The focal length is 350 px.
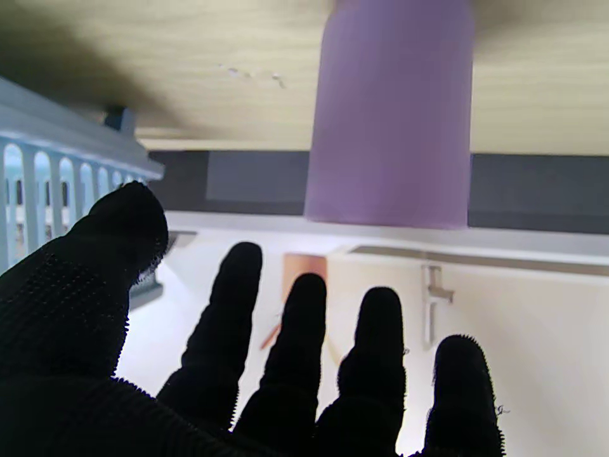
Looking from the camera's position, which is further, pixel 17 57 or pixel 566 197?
pixel 566 197

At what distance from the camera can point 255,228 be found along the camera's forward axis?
1.769 ft

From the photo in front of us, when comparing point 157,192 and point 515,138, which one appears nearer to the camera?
point 515,138

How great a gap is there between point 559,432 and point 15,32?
64.3 cm

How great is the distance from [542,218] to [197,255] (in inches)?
18.76

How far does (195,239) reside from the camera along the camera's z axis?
554mm

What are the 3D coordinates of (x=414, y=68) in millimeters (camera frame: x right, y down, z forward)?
(40, -59, 134)

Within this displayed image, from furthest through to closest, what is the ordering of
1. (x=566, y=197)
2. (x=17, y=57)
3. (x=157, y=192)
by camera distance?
(x=157, y=192)
(x=566, y=197)
(x=17, y=57)

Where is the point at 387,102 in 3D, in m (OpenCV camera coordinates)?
(0.030, -0.047, 0.134)

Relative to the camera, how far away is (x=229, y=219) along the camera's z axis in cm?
54.6

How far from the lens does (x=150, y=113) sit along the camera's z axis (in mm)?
343

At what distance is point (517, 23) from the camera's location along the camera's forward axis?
0.597 ft

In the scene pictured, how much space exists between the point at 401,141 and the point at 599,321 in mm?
455

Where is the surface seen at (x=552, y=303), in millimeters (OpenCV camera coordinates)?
(298, 91, 450)

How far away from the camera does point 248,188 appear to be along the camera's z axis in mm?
537

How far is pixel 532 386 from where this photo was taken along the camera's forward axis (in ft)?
1.461

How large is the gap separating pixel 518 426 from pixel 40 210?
0.550m

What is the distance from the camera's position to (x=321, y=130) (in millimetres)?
151

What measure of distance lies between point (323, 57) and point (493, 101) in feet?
0.609

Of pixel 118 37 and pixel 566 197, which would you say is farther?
pixel 566 197

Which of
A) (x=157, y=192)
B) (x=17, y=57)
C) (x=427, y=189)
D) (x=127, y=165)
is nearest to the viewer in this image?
(x=427, y=189)

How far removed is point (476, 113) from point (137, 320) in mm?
563

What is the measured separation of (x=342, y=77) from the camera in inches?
5.68
